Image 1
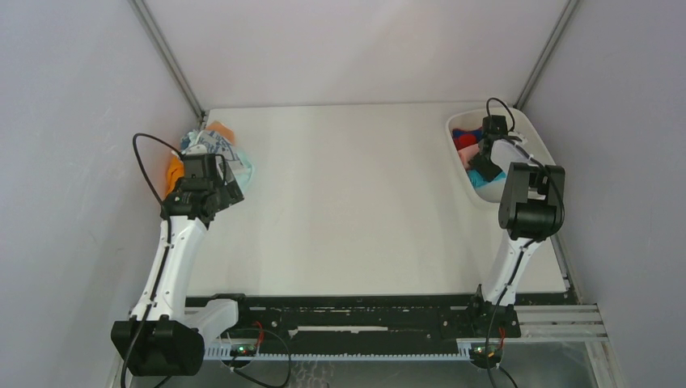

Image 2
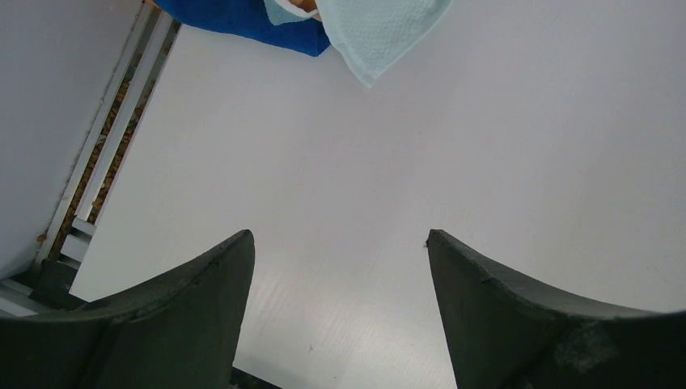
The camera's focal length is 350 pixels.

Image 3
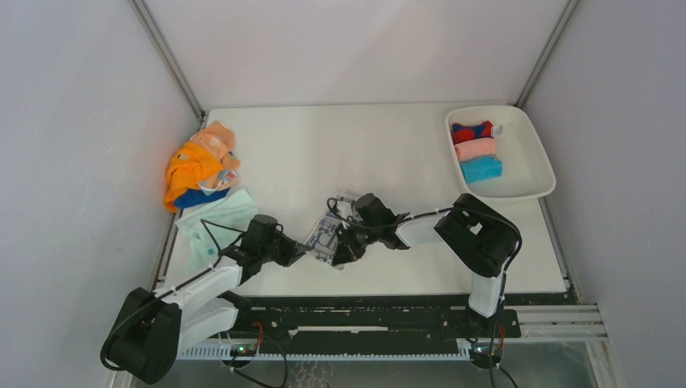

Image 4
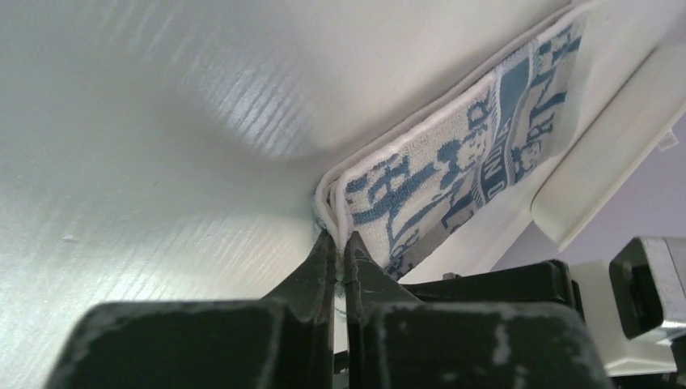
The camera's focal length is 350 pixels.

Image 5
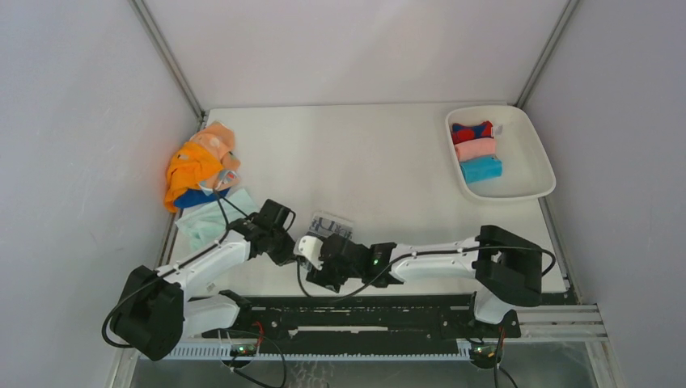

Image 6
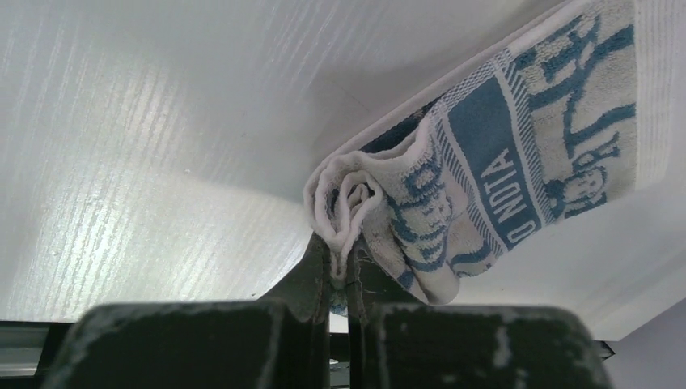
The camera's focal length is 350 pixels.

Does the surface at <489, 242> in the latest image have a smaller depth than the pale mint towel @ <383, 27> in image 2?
Yes

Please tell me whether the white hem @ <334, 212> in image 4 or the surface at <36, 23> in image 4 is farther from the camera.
The white hem @ <334, 212> in image 4

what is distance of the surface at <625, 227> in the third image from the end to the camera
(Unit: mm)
708 millimeters

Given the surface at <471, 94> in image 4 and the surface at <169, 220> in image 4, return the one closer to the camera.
The surface at <169, 220> in image 4

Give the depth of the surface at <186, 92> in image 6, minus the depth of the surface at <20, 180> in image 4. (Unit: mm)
36 millimeters

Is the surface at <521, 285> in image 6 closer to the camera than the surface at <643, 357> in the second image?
No

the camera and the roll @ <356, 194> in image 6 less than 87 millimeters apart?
No

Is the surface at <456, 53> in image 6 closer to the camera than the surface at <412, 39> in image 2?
Yes

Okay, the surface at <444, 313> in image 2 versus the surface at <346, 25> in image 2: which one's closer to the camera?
The surface at <444, 313> in image 2

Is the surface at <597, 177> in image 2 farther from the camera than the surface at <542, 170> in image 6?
Yes

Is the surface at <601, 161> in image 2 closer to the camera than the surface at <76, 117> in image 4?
No

